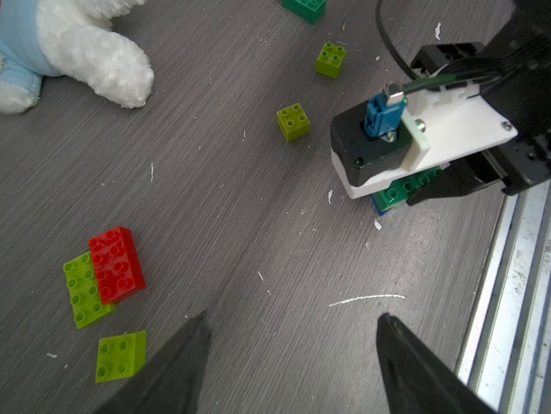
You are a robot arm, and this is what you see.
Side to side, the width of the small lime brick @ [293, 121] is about 4 centimeters.
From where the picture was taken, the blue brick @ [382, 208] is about 23 centimeters away.
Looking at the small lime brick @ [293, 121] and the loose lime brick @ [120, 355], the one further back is the small lime brick.
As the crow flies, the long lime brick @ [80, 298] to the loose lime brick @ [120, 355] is 7 centimeters.
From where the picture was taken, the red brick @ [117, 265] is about 23 centimeters away.
